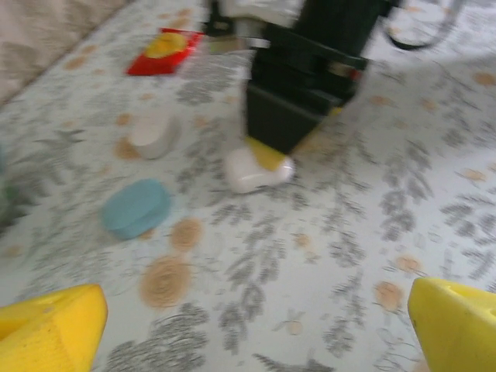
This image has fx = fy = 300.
Which way sideways should the white charging case @ (x=153, y=132) move so that it sits halfway across the photo horizontally? Answer: Right
If the fingers spread to 90mm, is the white charging case @ (x=153, y=132) narrow enough for them? Answer: Yep
vertically in the picture, does the red packet go down or up to reach the white charging case @ (x=153, y=132)? Answer: Down
